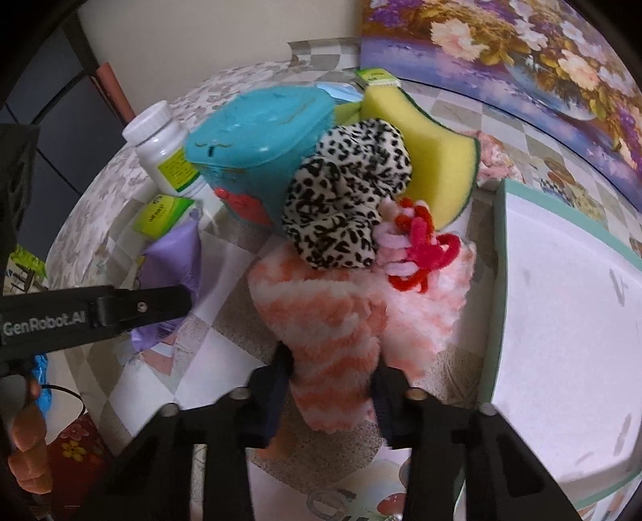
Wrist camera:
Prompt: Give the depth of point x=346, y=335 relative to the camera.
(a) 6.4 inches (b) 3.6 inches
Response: (b) 3.6 inches

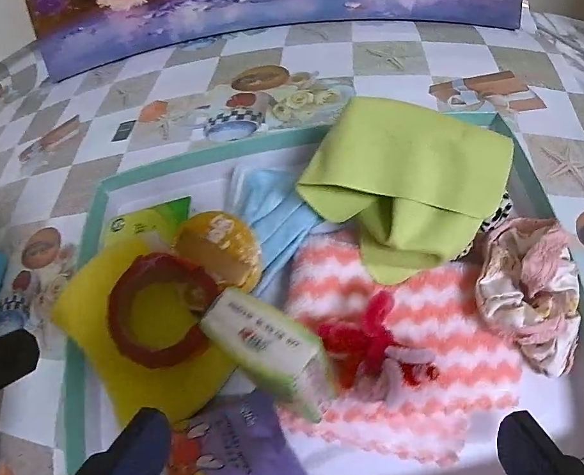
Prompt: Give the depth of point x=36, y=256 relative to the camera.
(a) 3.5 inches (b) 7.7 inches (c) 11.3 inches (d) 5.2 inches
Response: (c) 11.3 inches

